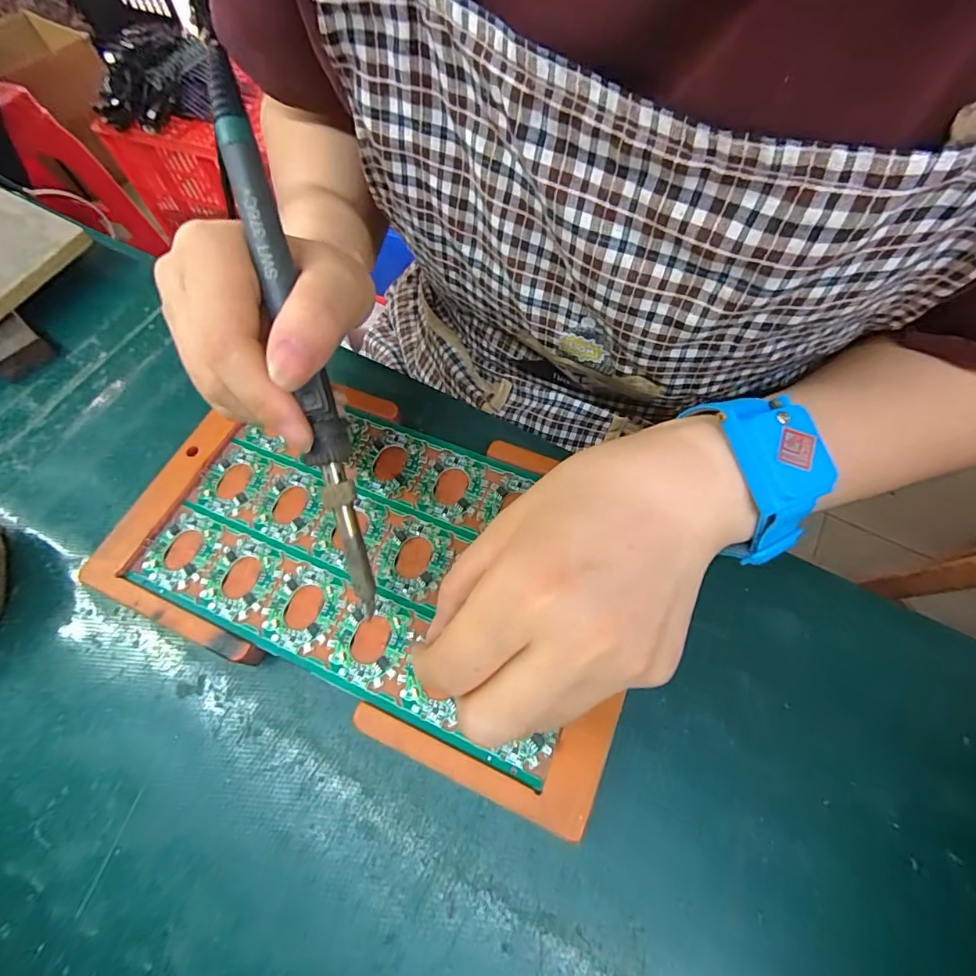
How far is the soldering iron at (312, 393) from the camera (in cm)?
17.6
